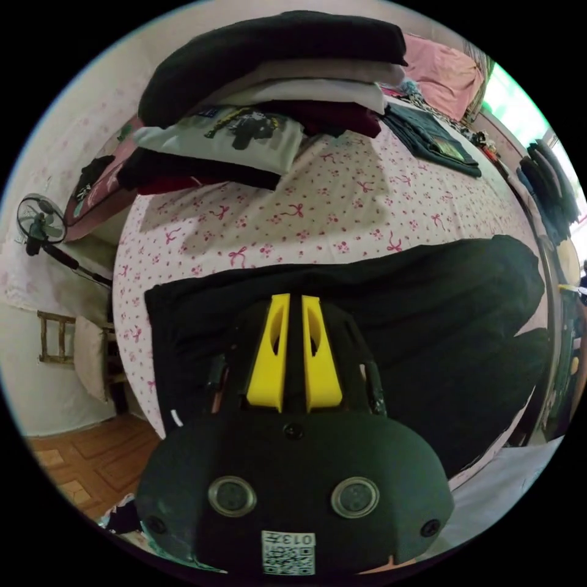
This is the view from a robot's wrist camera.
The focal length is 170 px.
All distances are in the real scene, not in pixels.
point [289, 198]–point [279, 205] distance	21 mm
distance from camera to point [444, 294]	208 mm
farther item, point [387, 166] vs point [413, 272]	Point [387, 166]
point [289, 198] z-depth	251 mm
